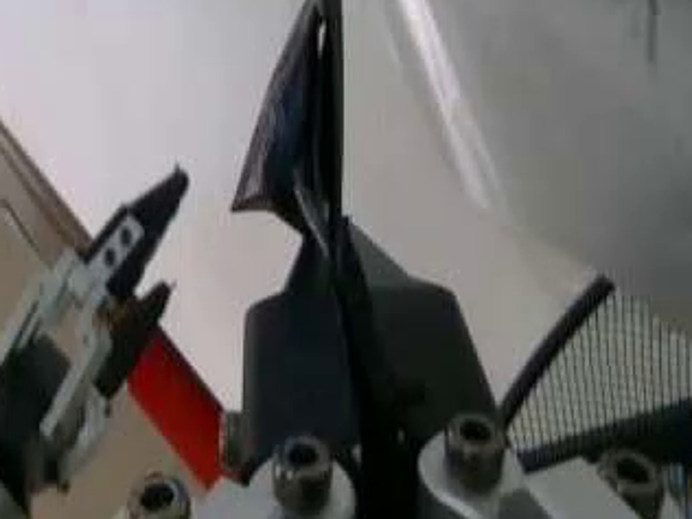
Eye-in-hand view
Can you measure point (312, 305) to point (71, 384)? (in mm) Digits only. 202
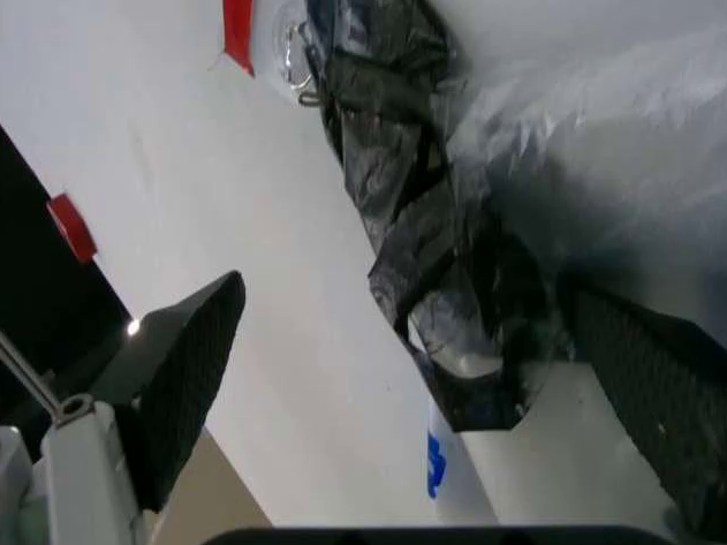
Can you measure point (278, 165) to point (506, 126)? (in mm) Digits only. 149
